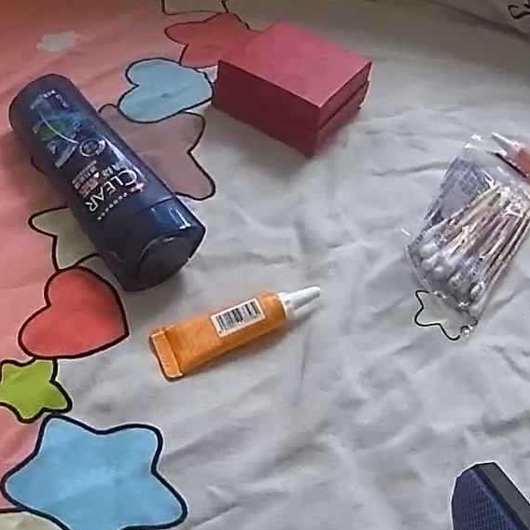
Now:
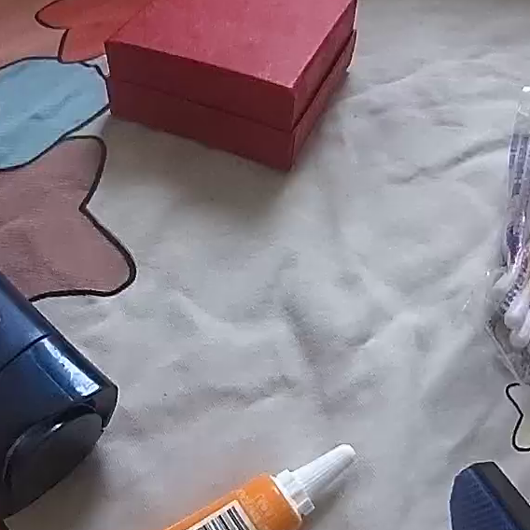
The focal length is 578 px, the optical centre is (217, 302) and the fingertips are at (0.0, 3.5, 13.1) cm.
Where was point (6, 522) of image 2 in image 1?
[122, 298]
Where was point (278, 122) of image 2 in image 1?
[309, 125]
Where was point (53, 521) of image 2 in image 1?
[149, 304]
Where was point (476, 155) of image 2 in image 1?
[429, 169]
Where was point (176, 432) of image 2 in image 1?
[225, 271]
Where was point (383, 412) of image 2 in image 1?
[340, 281]
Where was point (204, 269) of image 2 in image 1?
[253, 196]
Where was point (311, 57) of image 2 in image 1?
[335, 92]
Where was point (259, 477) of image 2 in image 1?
[269, 292]
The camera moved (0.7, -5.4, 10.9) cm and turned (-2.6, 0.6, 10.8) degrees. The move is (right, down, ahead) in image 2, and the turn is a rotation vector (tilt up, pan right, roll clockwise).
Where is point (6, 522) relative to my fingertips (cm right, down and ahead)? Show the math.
Match in image 1: (122, 298)
Lens distortion: too large to triangulate
Estimated depth ≈ 12.1 cm
Right of the camera ≈ -4.9 cm
Down from the camera ≈ 5.1 cm
From the fingertips = (right, down, depth) - fingertips = (-4.9, 5.1, 12.1) - (0.0, 3.5, 13.1) = (-4.9, 1.6, -1.0) cm
Between the fingers? maybe
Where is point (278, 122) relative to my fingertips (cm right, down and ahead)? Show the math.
Match in image 1: (309, 125)
Lens distortion: too large to triangulate
Estimated depth ≈ 15.5 cm
Right of the camera ≈ 1.7 cm
Down from the camera ≈ -5.0 cm
From the fingertips = (right, down, depth) - fingertips = (1.7, -5.0, 15.5) - (0.0, 3.5, 13.1) = (1.7, -8.5, 2.4) cm
Between the fingers? no
